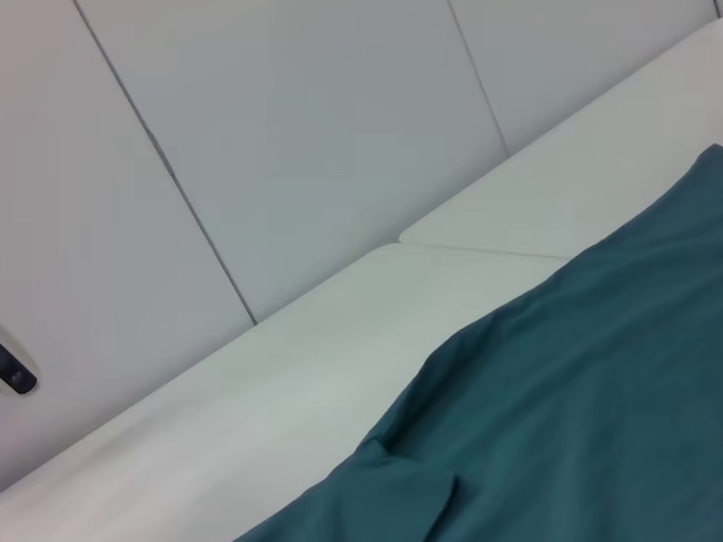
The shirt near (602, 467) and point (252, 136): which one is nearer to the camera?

shirt near (602, 467)

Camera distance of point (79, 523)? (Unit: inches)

26

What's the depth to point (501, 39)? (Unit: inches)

40

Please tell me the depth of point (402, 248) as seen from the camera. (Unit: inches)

36

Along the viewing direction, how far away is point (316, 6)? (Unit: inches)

36

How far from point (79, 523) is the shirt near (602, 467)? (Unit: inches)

17

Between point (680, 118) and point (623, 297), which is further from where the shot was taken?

point (680, 118)

